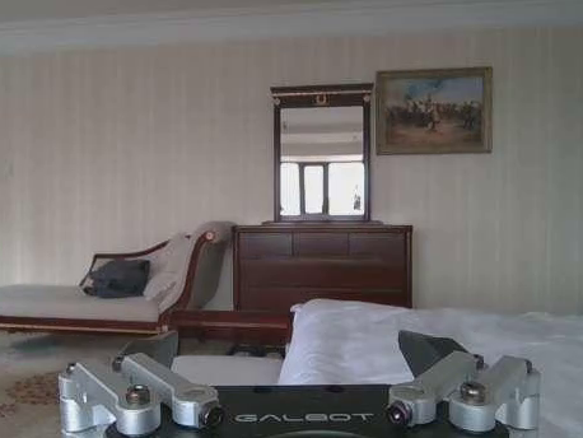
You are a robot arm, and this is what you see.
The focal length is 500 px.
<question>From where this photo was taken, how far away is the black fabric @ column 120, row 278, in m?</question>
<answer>3.333 metres</answer>
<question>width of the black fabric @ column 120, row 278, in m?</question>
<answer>0.259 metres</answer>
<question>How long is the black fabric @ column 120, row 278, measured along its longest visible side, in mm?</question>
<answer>399 millimetres</answer>
